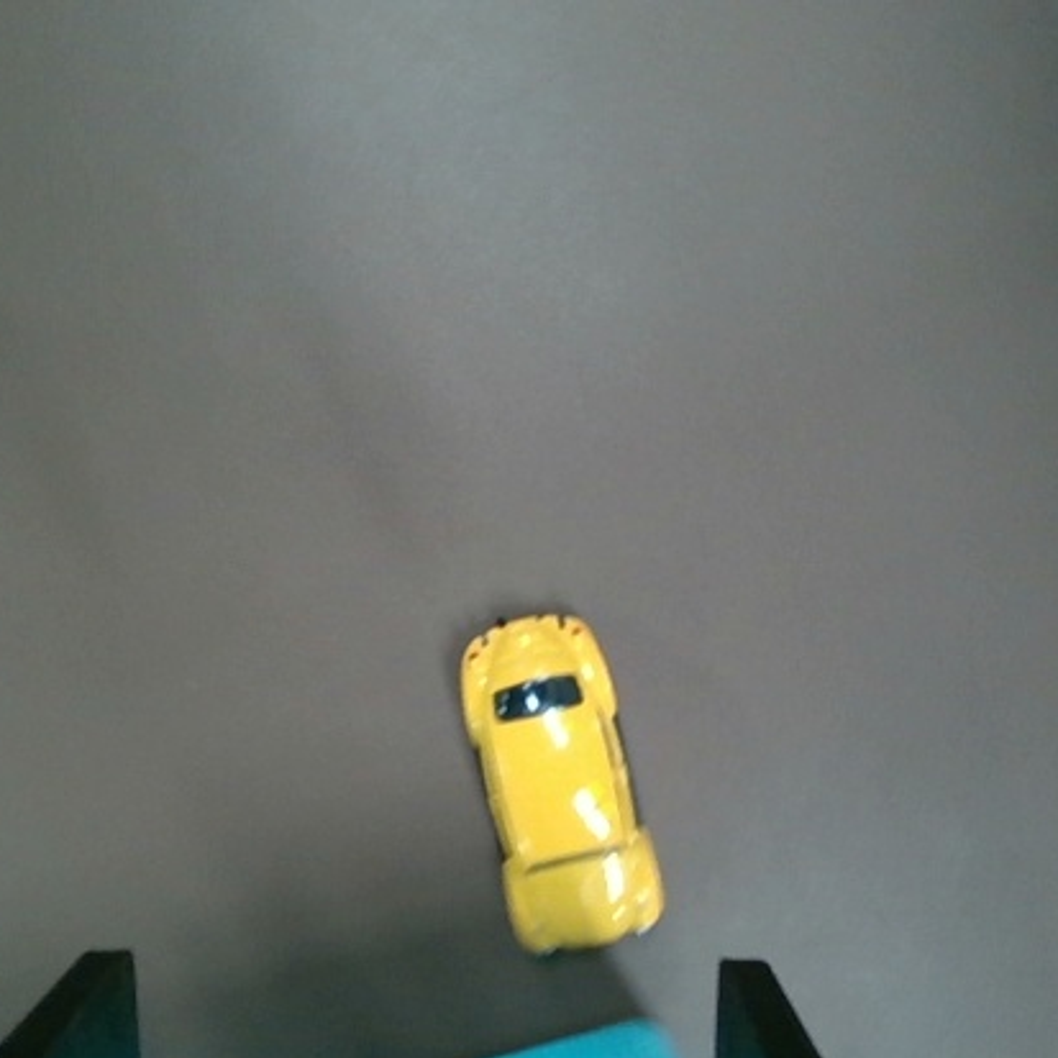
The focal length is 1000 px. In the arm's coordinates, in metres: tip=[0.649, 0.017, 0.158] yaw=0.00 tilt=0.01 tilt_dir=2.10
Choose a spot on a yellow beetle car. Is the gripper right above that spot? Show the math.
Yellow beetle car: at (559, 782)
Where the gripper would land: (465, 752)
Offset right in the image ≈ 0.028 m
Offset up in the image ≈ -0.002 m
Image right, in the arm's axes = (cos(yaw), sin(yaw)) = (cos(0.00), sin(0.00)) = (1.000, 0.000)
Image up, in the arm's axes = (-sin(yaw), cos(yaw)) = (0.000, 1.000)
Move = offset right × image right + offset up × image up = 0.028 × (1.000, 0.000) + (-0.002) × (0.000, 1.000) = (0.028, -0.002) m
Target = tip + move = (0.649, 0.017) + (0.028, -0.002) = (0.677, 0.015) m
Length of the move = √(0.028² + (-0.002)²) = 0.028 m
Lined up (within 0.02 m)? 0.028 ≥ 0.02, so no
